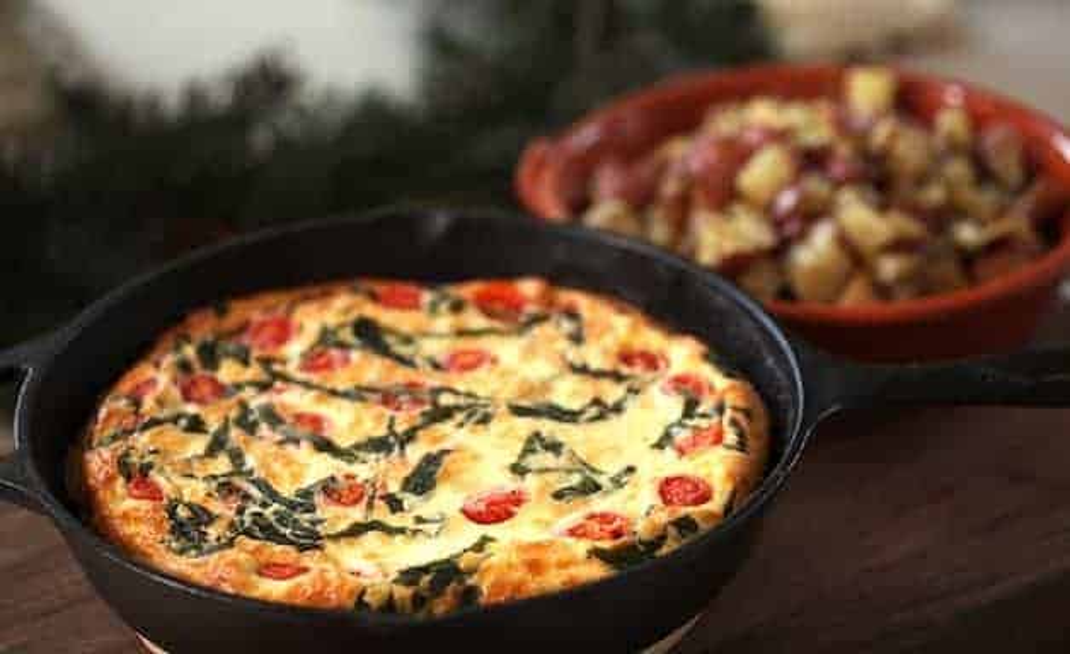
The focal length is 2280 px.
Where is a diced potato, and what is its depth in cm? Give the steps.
Position in the image: (873, 225)
Opposite edges: (835, 213), (922, 237)
Size in pixels = sqrt((922 - 835)**2 + (237 - 213)**2) = 90 px
Physical size ~ 4.2 cm
Distance from the camera = focal length * physical size / size in pixels = 2280 * 4.2 / 90 = 106.4 cm
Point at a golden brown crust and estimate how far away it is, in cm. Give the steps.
Position in the image: (414, 443)
Opposite edges: (72, 458), (767, 433)
Size in pixels = sqrt((767 - 72)**2 + (458 - 433)**2) = 695 px
Physical size ~ 27.4 cm
Distance from the camera = focal length * physical size / size in pixels = 2280 * 27.4 / 695 = 89.9 cm
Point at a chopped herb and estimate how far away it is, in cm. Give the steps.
Position in the image: (576, 414)
Opposite edges: (513, 414), (638, 392)
Size in pixels = sqrt((638 - 513)**2 + (414 - 392)**2) = 127 px
Physical size ~ 5.1 cm
Distance from the camera = focal length * physical size / size in pixels = 2280 * 5.1 / 127 = 91.6 cm
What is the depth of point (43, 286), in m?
1.251
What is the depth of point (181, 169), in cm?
125.1
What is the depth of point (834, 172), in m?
1.083
